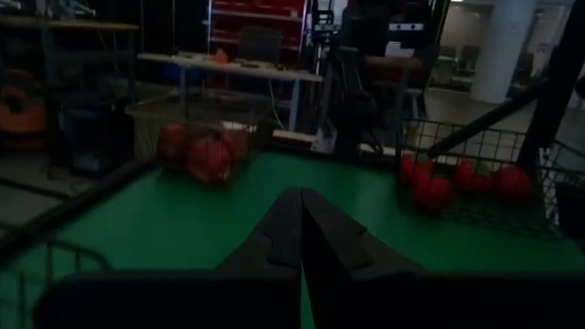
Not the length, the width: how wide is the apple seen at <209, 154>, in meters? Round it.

0.08

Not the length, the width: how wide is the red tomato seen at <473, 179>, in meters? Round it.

0.07

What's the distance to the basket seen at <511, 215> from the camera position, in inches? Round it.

23

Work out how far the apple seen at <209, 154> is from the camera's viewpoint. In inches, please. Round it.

22

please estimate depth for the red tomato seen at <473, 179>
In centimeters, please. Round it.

62

